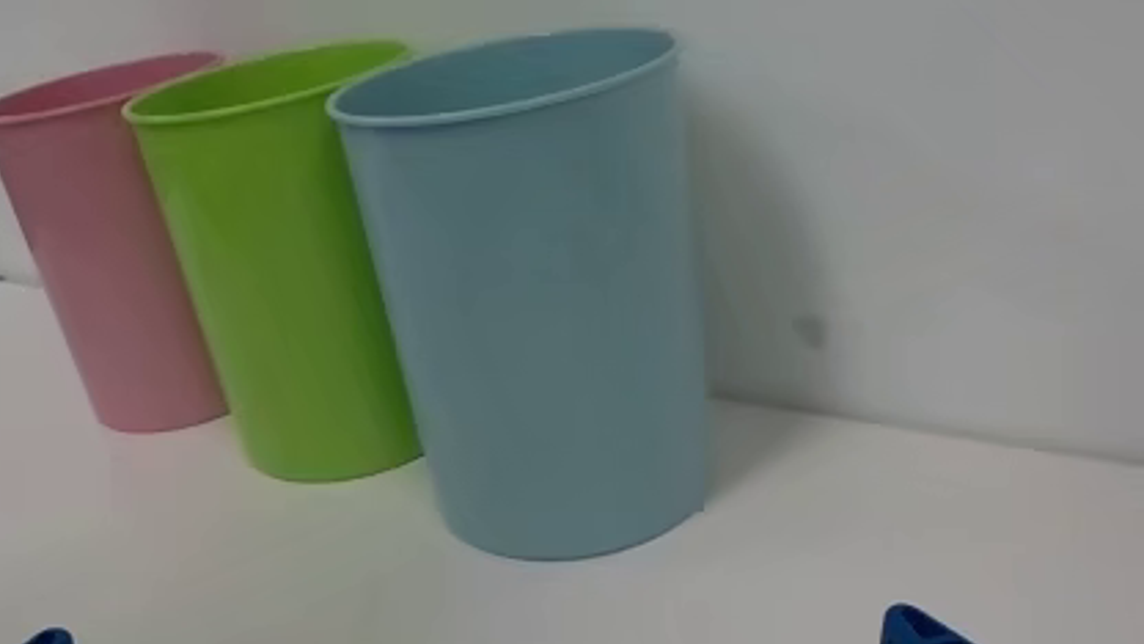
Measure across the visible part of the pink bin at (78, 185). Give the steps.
Real size: about 25.1 cm
Edge pixels: (98, 70), (101, 420)
Size in pixels = sqrt((101 - 98)^2 + (420 - 70)^2) = 350 px
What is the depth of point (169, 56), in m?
0.766
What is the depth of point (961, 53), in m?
0.479
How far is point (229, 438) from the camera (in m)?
0.701
